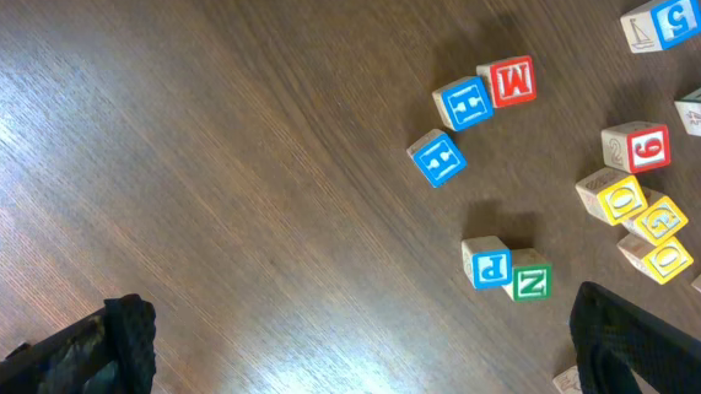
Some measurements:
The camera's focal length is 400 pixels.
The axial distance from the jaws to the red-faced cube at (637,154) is 196 mm.
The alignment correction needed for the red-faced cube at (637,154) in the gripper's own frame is 210 mm to the right and 42 mm down.
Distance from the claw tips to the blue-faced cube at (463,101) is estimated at 218 mm.
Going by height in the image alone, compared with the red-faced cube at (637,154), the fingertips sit lower.
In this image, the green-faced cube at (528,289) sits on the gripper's right.
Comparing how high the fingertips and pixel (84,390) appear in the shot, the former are higher.
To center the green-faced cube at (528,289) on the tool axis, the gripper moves 141 mm to the right and 148 mm down.
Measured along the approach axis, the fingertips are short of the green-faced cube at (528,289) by 171 mm.
